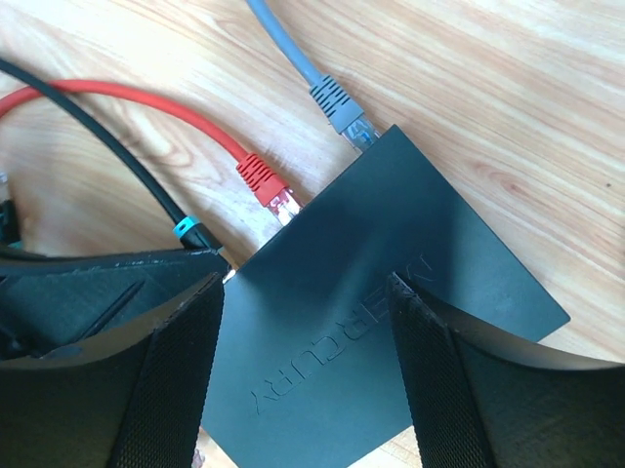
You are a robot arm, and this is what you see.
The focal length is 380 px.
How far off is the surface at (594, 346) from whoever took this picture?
That's 16.3 centimetres.

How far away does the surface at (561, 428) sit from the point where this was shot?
Approximately 5.4 centimetres.

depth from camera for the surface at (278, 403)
Around 16.9 centimetres.

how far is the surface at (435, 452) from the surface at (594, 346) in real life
Looks like 11.3 centimetres.

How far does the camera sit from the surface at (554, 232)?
It's about 15.7 centimetres away.

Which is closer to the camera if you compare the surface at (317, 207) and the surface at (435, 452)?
The surface at (435, 452) is closest.

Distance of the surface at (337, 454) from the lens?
16.9 centimetres, roughly.

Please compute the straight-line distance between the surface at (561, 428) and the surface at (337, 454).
Approximately 13.7 centimetres.

